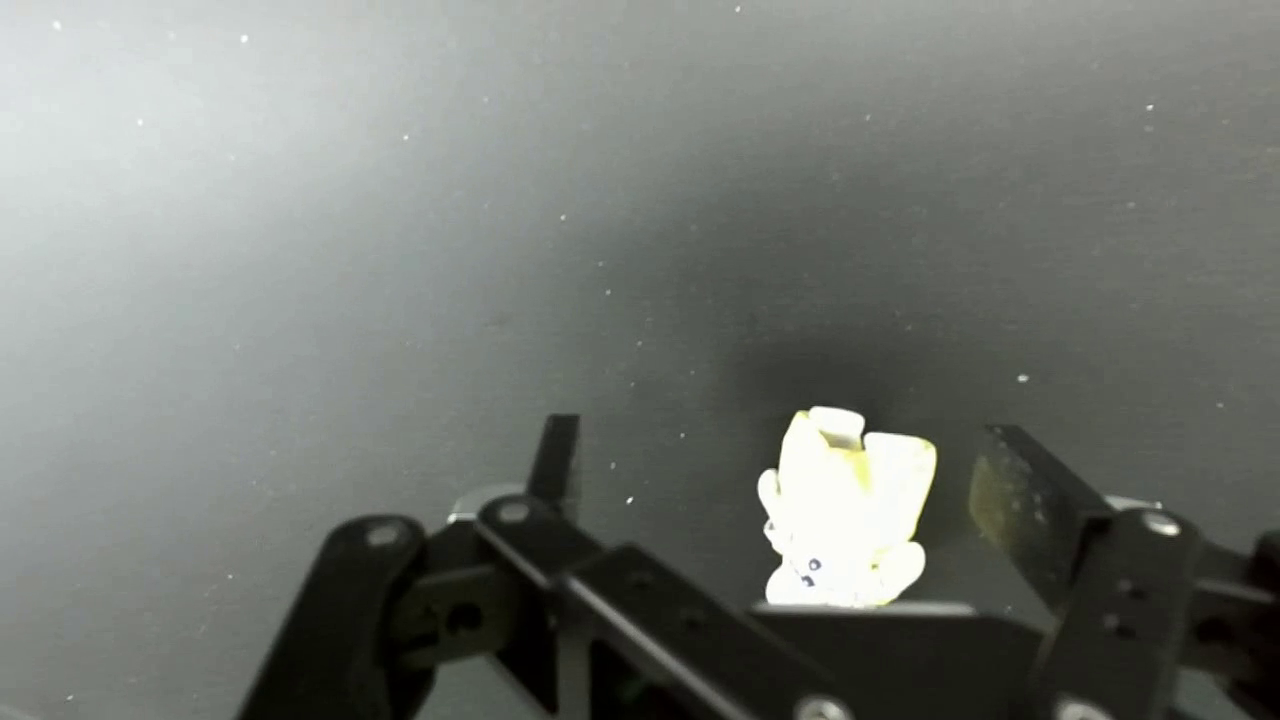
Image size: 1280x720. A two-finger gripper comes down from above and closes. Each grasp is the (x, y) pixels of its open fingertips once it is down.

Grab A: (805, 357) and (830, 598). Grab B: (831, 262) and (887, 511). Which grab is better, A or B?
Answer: A

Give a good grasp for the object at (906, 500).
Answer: [[730, 493], [943, 509]]

